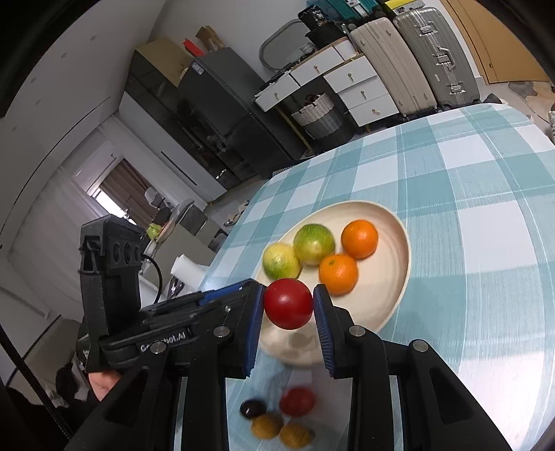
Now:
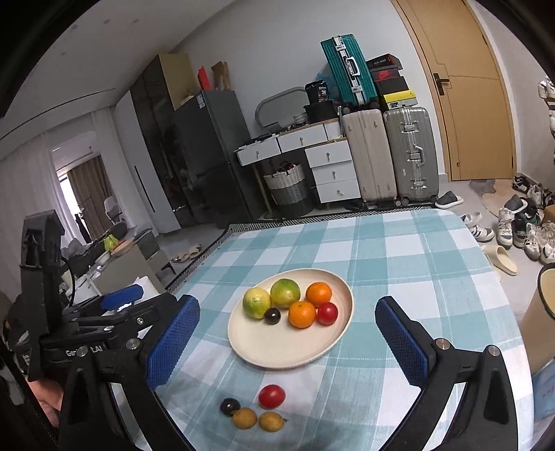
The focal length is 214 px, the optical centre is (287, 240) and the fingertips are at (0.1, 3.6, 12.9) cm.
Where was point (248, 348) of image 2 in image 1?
[270, 336]
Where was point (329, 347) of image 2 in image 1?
[382, 324]
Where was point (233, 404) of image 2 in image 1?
[255, 409]
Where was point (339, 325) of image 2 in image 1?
[393, 284]
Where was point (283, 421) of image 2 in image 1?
[308, 439]
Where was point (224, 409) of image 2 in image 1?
[244, 413]
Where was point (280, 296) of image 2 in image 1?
[305, 251]
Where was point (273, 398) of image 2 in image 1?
[299, 404]
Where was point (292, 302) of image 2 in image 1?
[322, 257]
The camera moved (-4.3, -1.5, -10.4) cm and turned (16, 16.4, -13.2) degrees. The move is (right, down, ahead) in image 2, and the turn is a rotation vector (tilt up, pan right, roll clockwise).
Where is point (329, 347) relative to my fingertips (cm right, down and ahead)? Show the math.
In image 1: (382, 324)
Lens distortion: significant, but it mostly cancels in the depth
Without the rotation = (382, 324) rotated by (-16, -16.4, 13.2) degrees = (295, 409)
Parallax in y = 409 - 347 = 62 px
Pixels from centre = 409 - 240 = 169 px
Depth = (focal length * move down - pixels from centre * move ahead) / parallax = (214 * (-1.5) - 169 * (-10.4)) / 62 = (-321 - (-1757.6)) / 62 = 1436.6 / 62 = 23.2 cm
Right of the camera: about 5.1 cm
Down from the camera: about 13.0 cm
From the fingertips = (right, down, depth) - fingertips = (5.1, 13.0, 23.2) - (0.1, 3.6, 12.9) = (5.0, 9.4, 10.3) cm
Between the fingers? no
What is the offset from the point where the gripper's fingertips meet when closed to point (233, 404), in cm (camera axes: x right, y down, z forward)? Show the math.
In image 1: (255, 409)
Lens distortion: significant, but it mostly cancels in the depth
Without the rotation = (255, 409) rotated by (-16, -16.4, 13.2) degrees = (91, 550)
Parallax in y = 550 - 404 = 146 px
Pixels from centre = 550 - 240 = 310 px
Depth = (focal length * move down - pixels from centre * move ahead) / parallax = (214 * (-1.5) - 310 * (-10.4)) / 146 = (-321 - (-3224)) / 146 = 2903 / 146 = 19.9 cm
Right of the camera: about -6.6 cm
Down from the camera: about 20.2 cm
From the fingertips = (right, down, depth) - fingertips = (-6.6, 20.2, 19.9) - (0.1, 3.6, 12.9) = (-6.7, 16.6, 7.0) cm
Between the fingers? no
